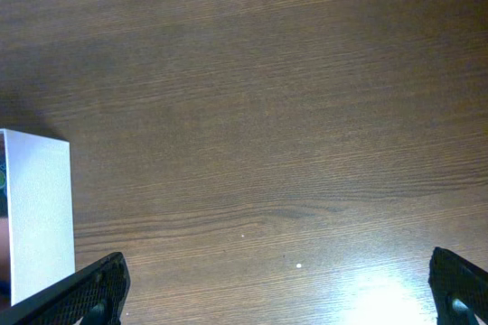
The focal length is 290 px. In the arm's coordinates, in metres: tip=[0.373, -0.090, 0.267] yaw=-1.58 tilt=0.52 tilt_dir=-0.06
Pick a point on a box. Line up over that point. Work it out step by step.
Box: pixel (41, 240)
Spot straight below the gripper: (262, 208)
Gap right in the image: about -0.232 m
Gap up in the image: about -0.032 m
Image right, in the arm's axes = (cos(yaw), sin(yaw)) = (cos(-1.58), sin(-1.58)) = (-0.009, -1.000)
Image up, in the arm's axes = (-sin(yaw), cos(yaw)) = (1.000, -0.009)
Move = gap right * image right + gap up * image up = -0.232 * (-0.009, -1.000) + (-0.032) * (1.000, -0.009) = (-0.030, 0.232) m
Goal = tip + move = (0.373, -0.090) + (-0.030, 0.232) = (0.343, 0.142) m
Length of the move = sqrt((-0.030)^2 + 0.232^2) = 0.234 m
Lined up already (within 0.02 m)? 0.234 >= 0.02, so no
